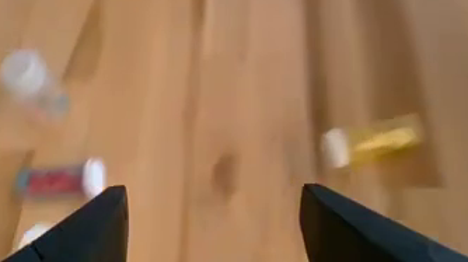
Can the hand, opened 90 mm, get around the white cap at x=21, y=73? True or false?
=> True.
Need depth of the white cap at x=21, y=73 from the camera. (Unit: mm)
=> 335 mm.
